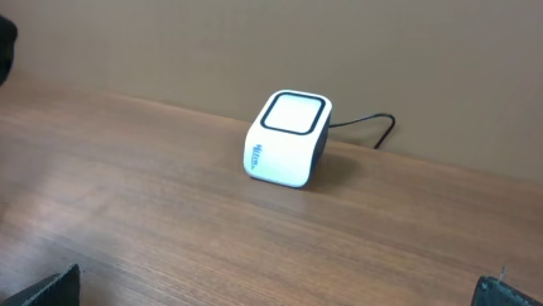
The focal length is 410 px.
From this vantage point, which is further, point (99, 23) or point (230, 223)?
point (99, 23)

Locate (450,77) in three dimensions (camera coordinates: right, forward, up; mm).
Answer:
(243, 552, 102)

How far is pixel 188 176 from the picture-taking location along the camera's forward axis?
52.8 centimetres

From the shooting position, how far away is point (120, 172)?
20.87 inches

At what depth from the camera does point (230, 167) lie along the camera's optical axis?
55.5 cm

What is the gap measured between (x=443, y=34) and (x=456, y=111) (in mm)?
108

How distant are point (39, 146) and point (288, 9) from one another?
0.41 meters

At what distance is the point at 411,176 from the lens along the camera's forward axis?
1.825 feet

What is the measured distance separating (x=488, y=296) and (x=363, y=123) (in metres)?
0.56

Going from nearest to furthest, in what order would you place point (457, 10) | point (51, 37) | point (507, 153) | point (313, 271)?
point (313, 271)
point (457, 10)
point (507, 153)
point (51, 37)

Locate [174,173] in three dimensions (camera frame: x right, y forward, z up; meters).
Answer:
(-0.125, 0.533, -0.027)

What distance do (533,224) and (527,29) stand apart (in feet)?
0.77

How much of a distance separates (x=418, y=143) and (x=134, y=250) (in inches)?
16.63

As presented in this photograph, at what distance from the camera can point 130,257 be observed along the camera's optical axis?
15.18 inches

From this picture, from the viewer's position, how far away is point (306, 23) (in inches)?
23.80

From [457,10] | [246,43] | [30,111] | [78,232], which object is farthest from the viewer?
[30,111]

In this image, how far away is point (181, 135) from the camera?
64.4 centimetres

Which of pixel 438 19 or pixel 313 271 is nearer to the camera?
pixel 313 271

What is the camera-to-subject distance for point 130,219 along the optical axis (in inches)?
17.31

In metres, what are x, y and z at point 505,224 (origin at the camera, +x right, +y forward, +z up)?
(0.266, 0.463, -0.081)

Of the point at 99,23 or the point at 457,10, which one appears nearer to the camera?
the point at 457,10

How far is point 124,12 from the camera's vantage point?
0.73 metres

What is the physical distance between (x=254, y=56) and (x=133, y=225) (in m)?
0.35
